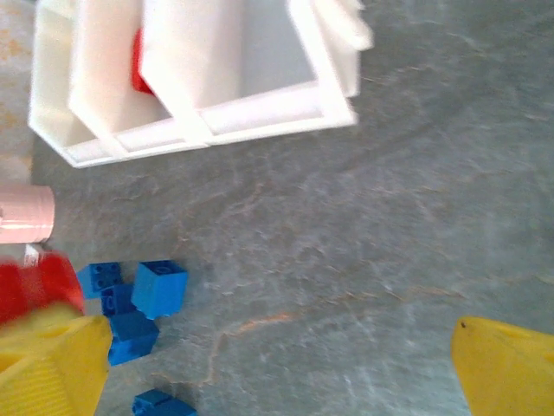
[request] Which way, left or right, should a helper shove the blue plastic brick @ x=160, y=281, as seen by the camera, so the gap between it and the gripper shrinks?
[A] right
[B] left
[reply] [A]
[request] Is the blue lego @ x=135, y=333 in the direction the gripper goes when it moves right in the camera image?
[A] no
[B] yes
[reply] [A]
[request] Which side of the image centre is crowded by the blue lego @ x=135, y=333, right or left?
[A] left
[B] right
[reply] [A]
